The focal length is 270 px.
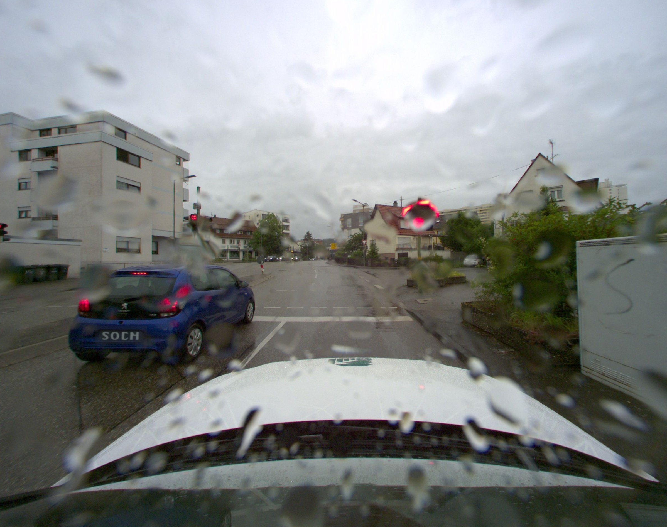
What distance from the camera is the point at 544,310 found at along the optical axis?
3999 millimetres

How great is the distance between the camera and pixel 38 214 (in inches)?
1076

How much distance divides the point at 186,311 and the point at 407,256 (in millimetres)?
31924

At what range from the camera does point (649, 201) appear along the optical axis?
88.0ft

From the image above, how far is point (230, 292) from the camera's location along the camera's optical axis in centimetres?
552

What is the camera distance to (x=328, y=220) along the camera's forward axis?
66.5m

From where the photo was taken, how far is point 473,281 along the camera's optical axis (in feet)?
18.2

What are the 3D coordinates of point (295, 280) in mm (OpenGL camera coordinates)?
(-2258, -994, -16673)

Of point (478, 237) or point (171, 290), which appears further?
point (478, 237)

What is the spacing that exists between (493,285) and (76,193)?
34802 millimetres

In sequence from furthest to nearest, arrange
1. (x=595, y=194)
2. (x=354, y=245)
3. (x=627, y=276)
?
(x=354, y=245) → (x=595, y=194) → (x=627, y=276)

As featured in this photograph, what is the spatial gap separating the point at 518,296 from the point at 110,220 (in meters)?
32.7

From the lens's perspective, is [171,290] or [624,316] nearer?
[624,316]

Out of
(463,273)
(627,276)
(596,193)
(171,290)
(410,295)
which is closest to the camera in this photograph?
(627,276)

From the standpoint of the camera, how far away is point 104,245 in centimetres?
2575

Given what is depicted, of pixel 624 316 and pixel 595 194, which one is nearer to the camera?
pixel 624 316

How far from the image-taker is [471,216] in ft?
140

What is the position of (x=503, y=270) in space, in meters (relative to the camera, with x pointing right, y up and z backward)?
(2.77, -0.12, -4.26)

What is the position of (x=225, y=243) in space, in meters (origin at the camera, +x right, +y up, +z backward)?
(-30.70, 5.80, -78.93)

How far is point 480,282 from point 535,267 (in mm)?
1644

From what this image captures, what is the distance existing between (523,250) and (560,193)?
2800 centimetres

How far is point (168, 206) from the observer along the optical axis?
34677 millimetres

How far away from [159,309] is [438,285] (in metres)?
10.2
